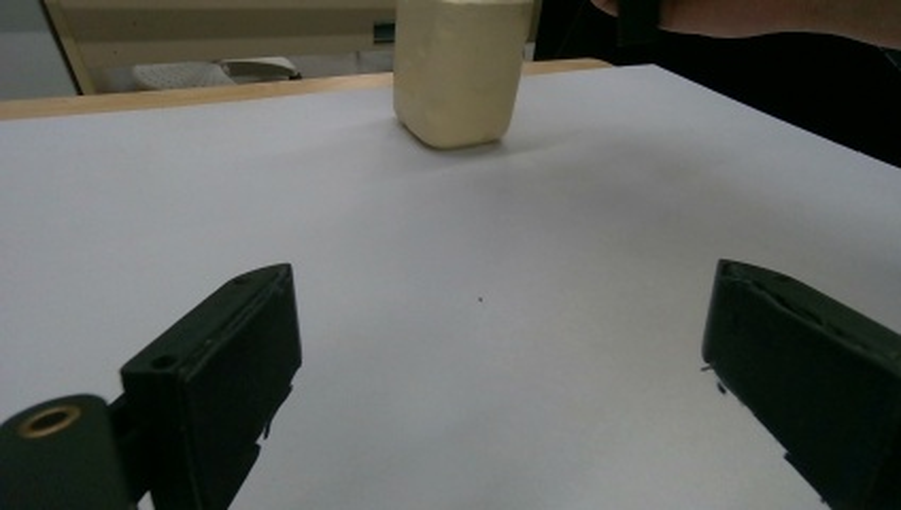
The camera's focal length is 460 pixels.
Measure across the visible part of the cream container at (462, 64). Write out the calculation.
Physical size ≈ 9.7 cm
Opposite edges: (394, 74), (519, 74)
Size in pixels = 519 - 394 = 125 px
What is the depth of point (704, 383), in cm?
21.7
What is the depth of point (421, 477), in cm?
16.9
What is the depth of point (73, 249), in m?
0.24
